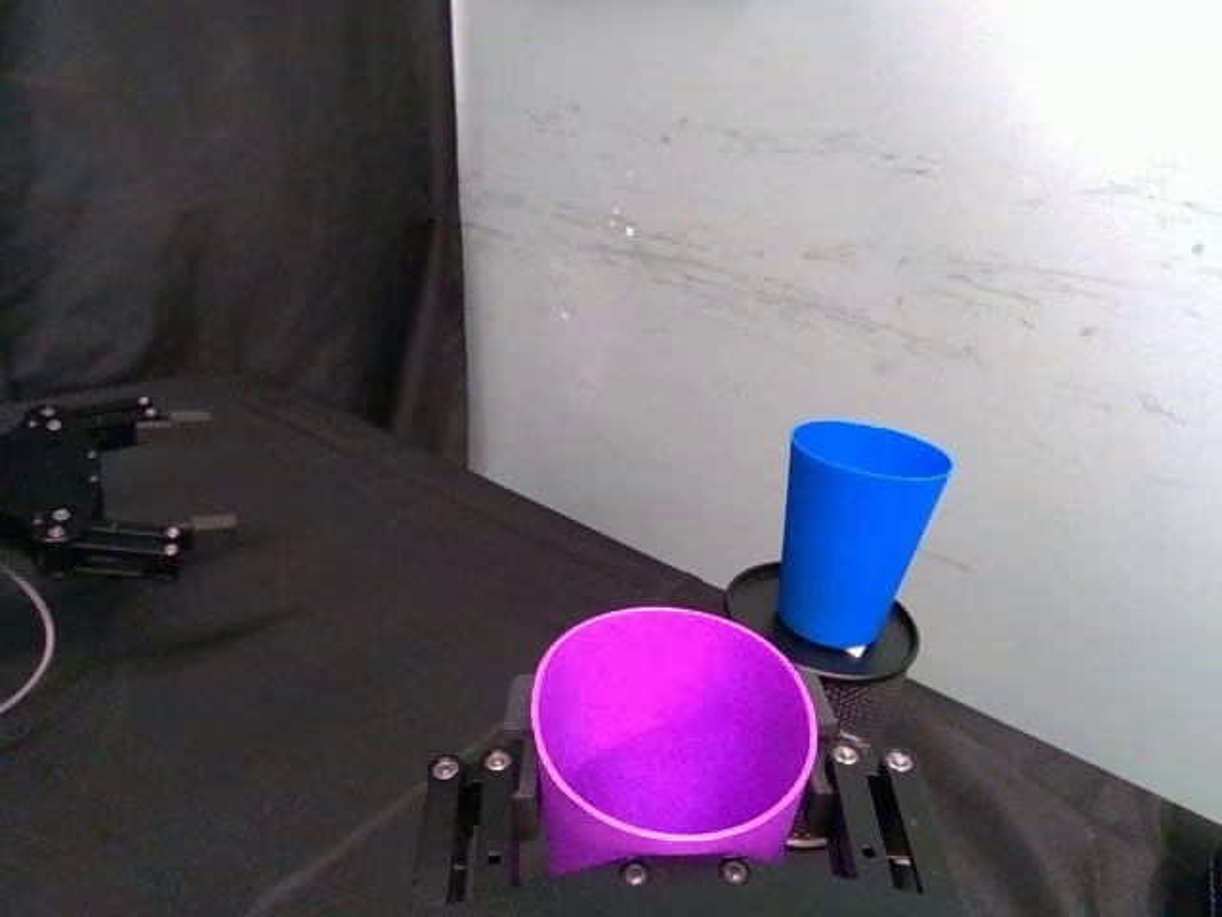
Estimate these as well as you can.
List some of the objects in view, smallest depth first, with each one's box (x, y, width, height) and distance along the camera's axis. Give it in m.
blue cup: [779, 420, 174, 230], 0.276 m
black mesh pen holder: [724, 564, 194, 193], 0.296 m

